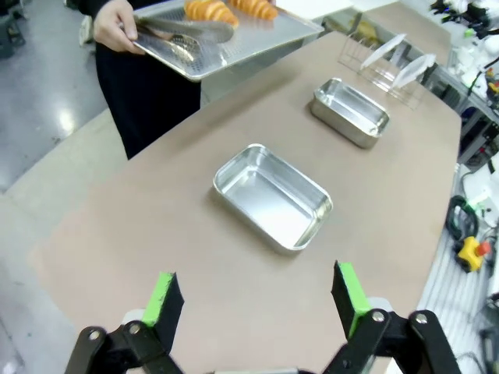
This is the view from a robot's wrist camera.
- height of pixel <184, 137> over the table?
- Its height is 0.0cm.
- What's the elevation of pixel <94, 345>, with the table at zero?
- It's 33.0cm up.
